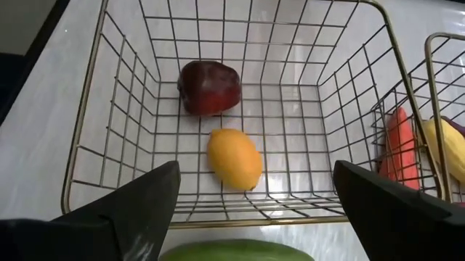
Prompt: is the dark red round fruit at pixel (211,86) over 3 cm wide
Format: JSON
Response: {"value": true}

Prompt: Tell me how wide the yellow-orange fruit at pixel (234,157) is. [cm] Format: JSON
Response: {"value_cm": 6.2}

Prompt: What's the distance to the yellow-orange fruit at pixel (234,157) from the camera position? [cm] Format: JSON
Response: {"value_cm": 25.9}

